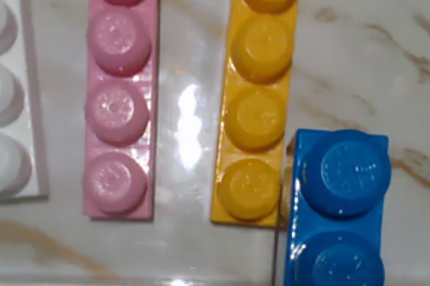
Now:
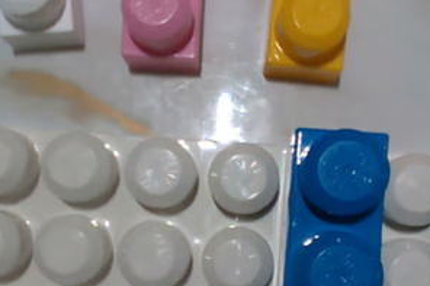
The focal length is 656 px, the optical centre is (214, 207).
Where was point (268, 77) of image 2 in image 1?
[214, 224]
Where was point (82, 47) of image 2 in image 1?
[46, 197]
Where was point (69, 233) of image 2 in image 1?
out of view
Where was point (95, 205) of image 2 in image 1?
out of view
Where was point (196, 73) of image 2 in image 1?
[149, 220]
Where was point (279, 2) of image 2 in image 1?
[220, 167]
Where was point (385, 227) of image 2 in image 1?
out of view
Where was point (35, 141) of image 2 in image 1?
out of view
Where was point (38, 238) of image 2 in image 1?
out of view
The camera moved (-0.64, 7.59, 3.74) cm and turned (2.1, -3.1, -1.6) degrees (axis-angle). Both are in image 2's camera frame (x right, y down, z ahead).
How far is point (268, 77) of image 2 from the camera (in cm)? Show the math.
Same point in image 1: (214, 224)
Lens distortion: small
Corrected for the turn = (214, 224) rotated by (-2.1, 3.1, 1.6) degrees = (249, 249)
Disparity in y = 249 - 77 = 172 px
Pixels from centre = 249 - 207 = 42 px
Depth = (focal length * move down - pixels from centre * move ahead) / disparity = (656 * 7.59 - 42 * 3.74) / 172 = (4979.04 - 157.08) / 172 = 4821.96 / 172 = 28.0 cm
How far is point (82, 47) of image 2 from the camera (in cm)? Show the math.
Same point in image 1: (46, 197)
Lens distortion: small
Corrected for the turn = (46, 197) rotated by (-2.1, 3.1, 1.6) degrees = (83, 217)
Disparity in y = 217 - 47 = 170 px
Pixels from centre = 217 - 207 = 10 px
Depth = (focal length * move down - pixels from centre * move ahead) / disparity = (656 * 7.59 - 10 * 3.74) / 170 = (4979.04 - 37.4) / 170 = 4941.64 / 170 = 29.1 cm
